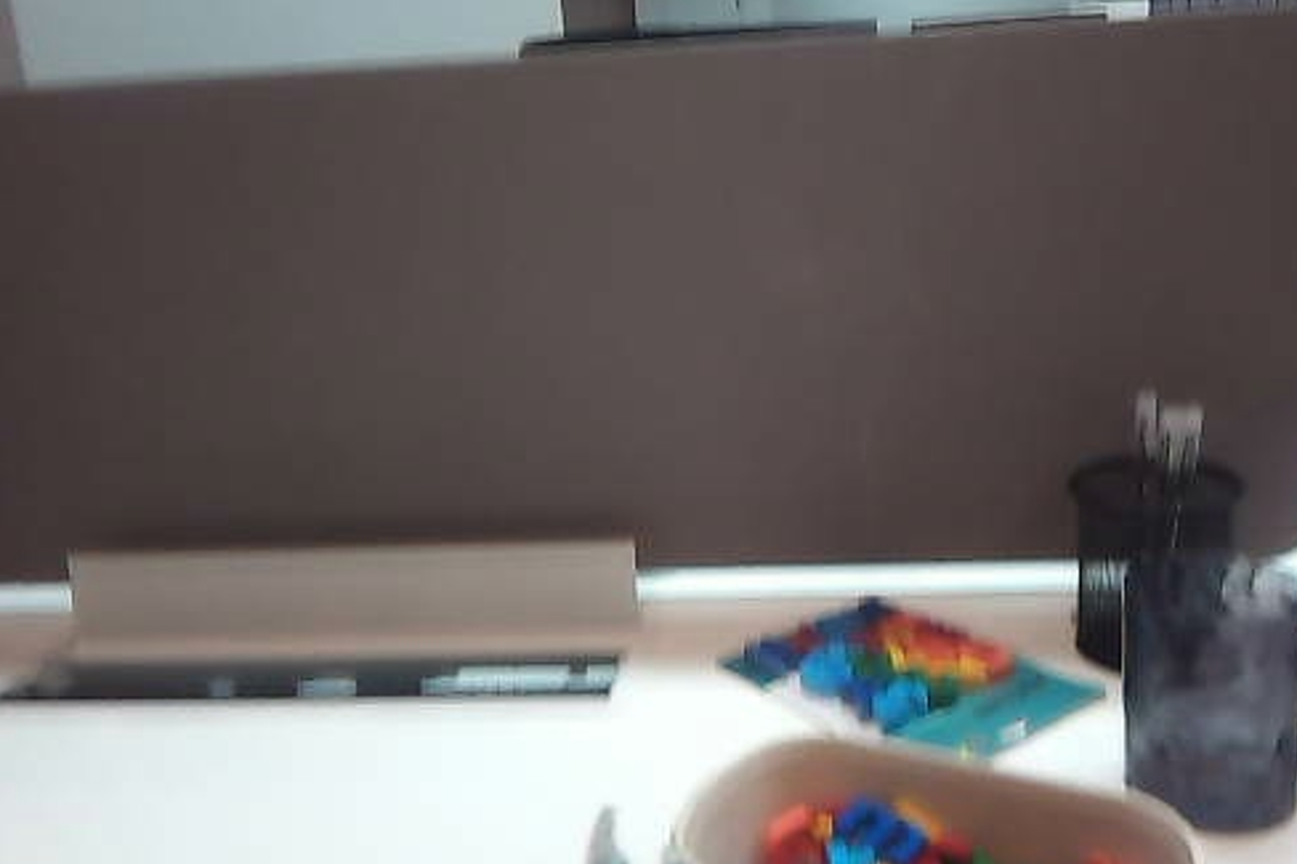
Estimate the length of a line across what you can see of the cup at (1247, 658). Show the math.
True size ≈ 11.4 cm
Edge pixels: (1247, 562), (1247, 828)
Size in pixels = 828 - 562 = 266 px
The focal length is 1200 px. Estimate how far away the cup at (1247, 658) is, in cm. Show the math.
Depth = focal length · true size / size in pixels = 1200 · 11.4 / 266 = 51.4 cm
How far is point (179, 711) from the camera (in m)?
0.681
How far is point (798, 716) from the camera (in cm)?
63.3
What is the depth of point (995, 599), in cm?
76.7
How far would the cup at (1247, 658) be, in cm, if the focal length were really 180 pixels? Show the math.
Depth = focal length · true size / size in pixels = 180 · 11.4 / 266 = 7.7 cm
